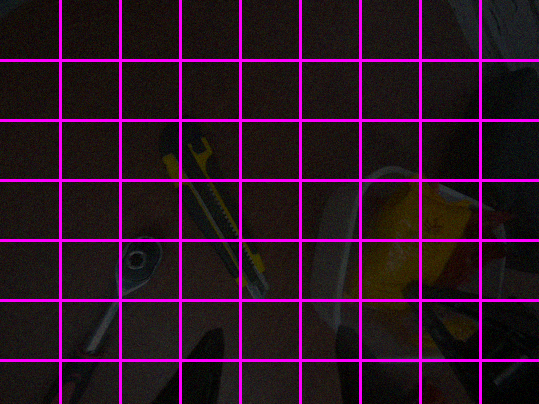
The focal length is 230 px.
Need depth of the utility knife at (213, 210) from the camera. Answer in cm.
19.6 cm
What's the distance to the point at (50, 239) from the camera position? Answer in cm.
17.5 cm
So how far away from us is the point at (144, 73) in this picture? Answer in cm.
19.4 cm
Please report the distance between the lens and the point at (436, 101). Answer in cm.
32.0 cm
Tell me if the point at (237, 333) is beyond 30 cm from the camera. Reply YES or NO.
NO
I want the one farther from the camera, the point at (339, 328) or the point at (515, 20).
The point at (515, 20)
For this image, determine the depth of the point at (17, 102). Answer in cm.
16.9 cm
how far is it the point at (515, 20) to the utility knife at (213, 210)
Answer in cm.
49.1 cm
